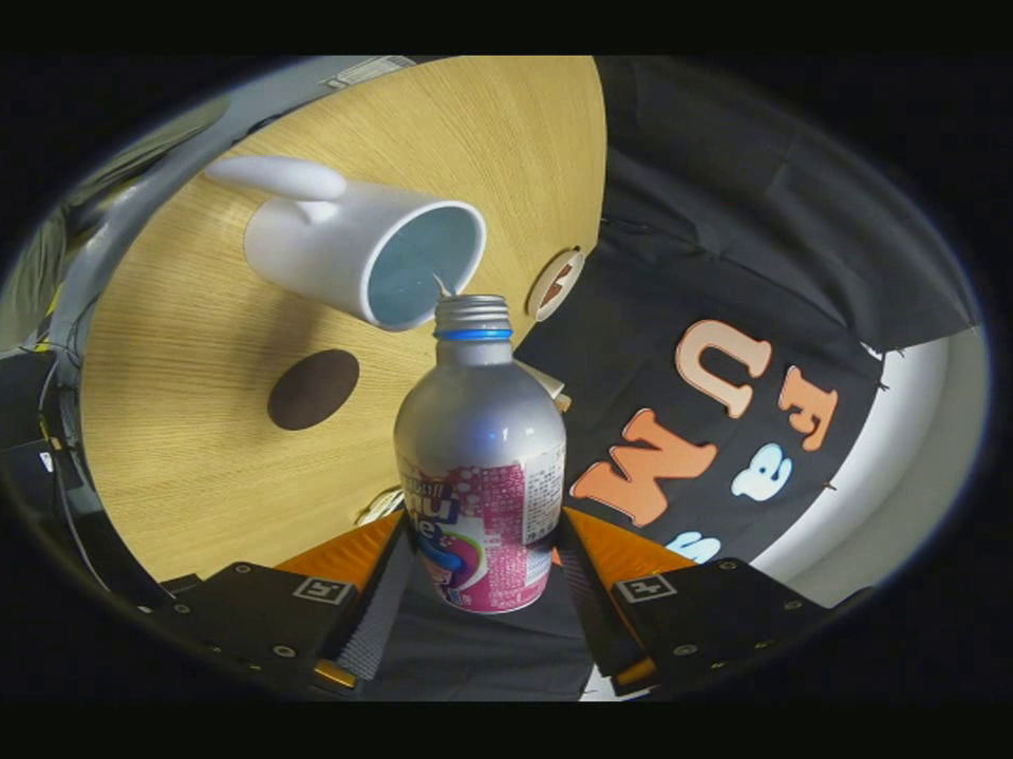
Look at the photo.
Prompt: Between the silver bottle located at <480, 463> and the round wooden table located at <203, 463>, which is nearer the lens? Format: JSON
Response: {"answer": "silver bottle"}

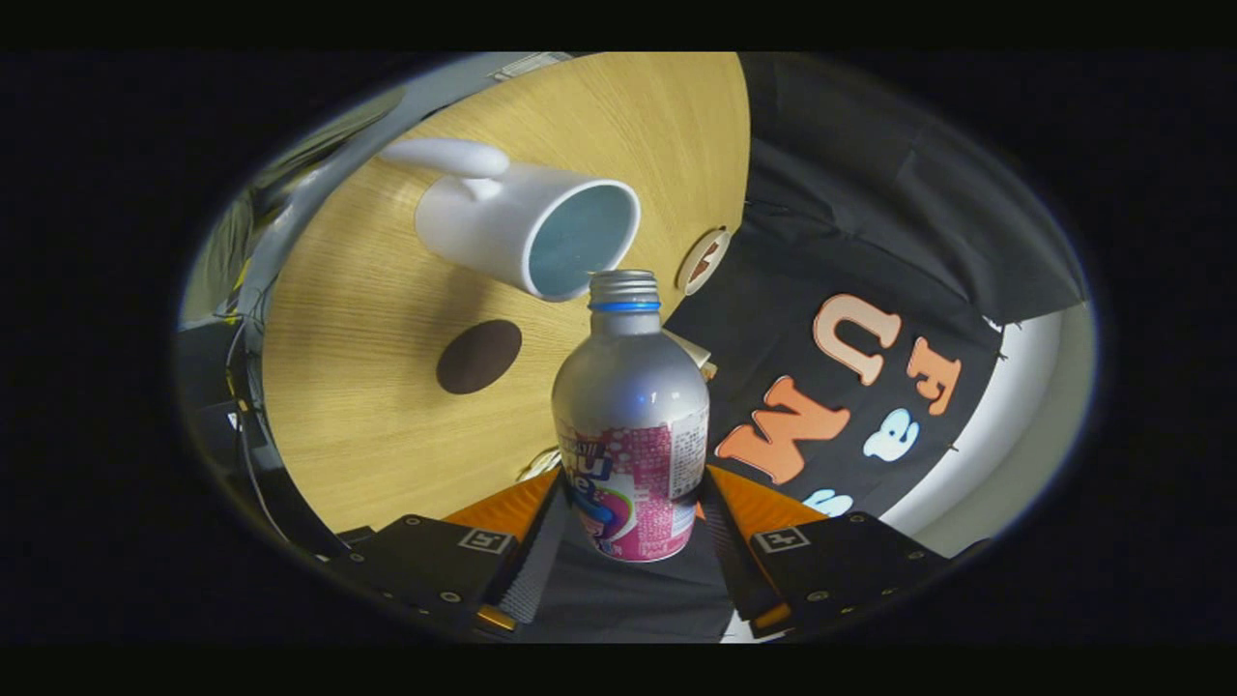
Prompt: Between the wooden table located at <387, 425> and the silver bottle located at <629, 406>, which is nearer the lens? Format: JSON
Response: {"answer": "silver bottle"}

